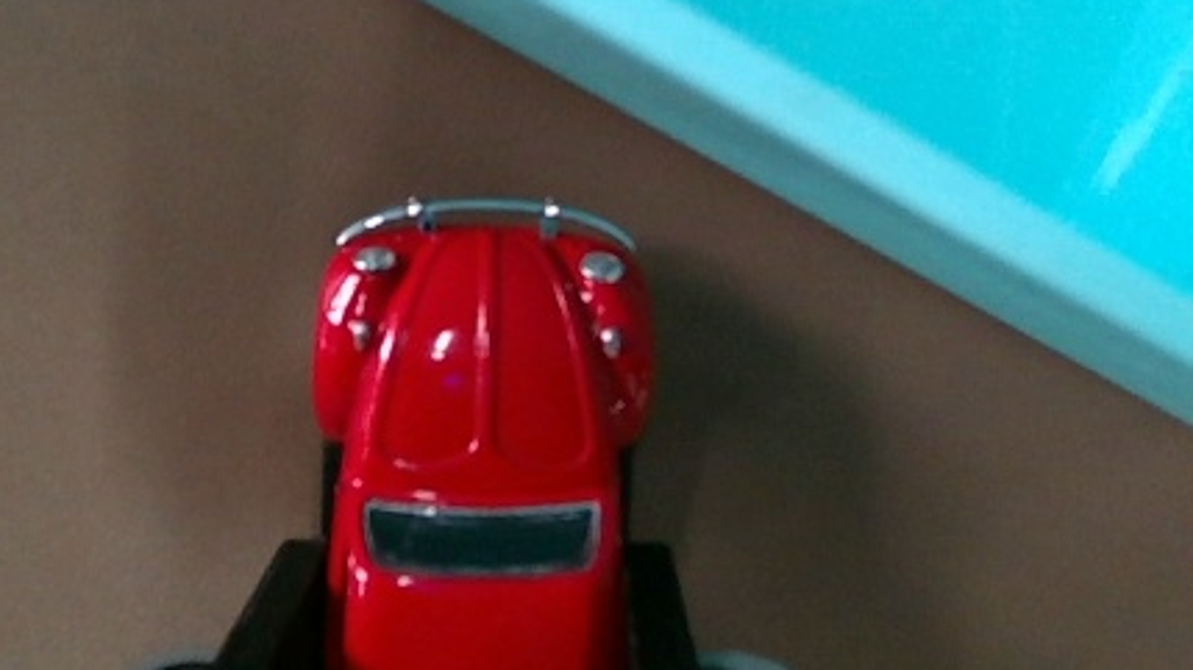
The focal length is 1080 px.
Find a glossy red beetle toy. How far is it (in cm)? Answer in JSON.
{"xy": [482, 343], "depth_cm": 13.6}
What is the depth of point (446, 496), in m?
0.131
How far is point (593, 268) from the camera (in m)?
0.145
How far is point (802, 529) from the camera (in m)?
0.167
